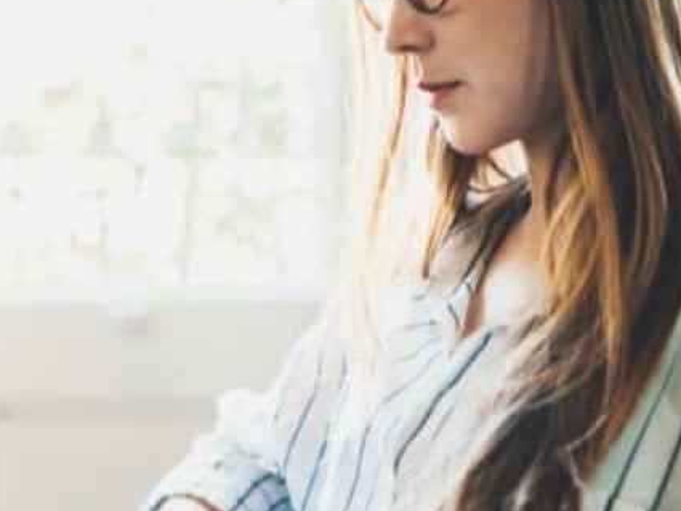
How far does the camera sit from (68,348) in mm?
2214

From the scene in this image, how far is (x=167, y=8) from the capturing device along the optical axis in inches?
88.0

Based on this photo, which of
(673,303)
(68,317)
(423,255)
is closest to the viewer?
(673,303)

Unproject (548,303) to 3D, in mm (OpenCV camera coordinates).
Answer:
(131, 30, 928)

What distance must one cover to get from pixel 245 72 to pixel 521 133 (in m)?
1.33

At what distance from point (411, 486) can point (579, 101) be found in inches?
10.9

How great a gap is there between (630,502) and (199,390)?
1440mm

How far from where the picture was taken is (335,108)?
7.44ft

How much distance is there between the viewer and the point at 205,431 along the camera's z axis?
2.26m

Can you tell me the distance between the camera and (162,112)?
2.25 metres

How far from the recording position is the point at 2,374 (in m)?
2.22

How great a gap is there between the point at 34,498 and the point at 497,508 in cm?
149

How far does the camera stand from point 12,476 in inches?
88.0

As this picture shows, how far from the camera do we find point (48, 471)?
2.24 metres

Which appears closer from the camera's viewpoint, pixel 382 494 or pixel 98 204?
pixel 382 494

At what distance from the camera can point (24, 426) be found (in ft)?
7.32

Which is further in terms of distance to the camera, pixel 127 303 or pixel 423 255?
pixel 127 303

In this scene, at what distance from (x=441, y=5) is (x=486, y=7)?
0.03 m

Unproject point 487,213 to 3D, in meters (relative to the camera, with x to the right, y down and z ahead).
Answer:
(0.11, -0.03, 1.13)

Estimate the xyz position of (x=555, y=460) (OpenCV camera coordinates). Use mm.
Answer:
(126, 120, 866)

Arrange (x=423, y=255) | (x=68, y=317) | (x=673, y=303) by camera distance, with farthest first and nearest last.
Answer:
(x=68, y=317)
(x=423, y=255)
(x=673, y=303)

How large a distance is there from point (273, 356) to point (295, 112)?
0.38m

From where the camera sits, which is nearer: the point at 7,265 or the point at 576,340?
the point at 576,340
